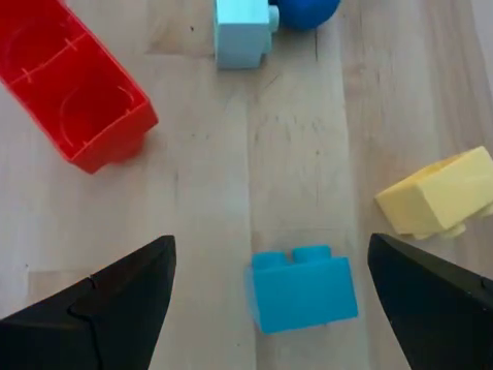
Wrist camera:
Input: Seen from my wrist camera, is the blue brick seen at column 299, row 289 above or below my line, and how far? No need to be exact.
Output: Down 10 mm
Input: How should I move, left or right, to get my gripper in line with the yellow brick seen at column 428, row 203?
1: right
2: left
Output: 1
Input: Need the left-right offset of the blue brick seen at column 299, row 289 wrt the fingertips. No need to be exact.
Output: Right 7 mm
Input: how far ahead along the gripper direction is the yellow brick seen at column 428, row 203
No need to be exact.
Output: 10 mm
